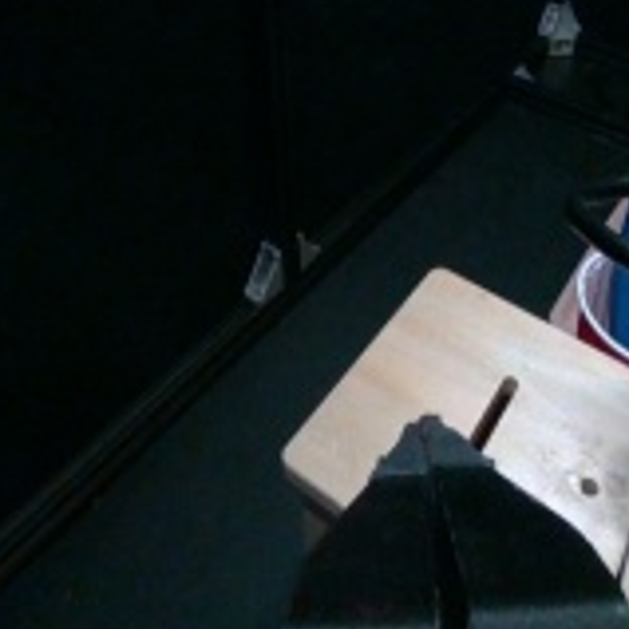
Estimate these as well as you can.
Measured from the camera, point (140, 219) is 42.5 cm away.
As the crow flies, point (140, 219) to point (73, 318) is 6.4 cm.
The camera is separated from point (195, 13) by 41.8 cm.
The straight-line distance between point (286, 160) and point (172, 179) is 10.2 cm.
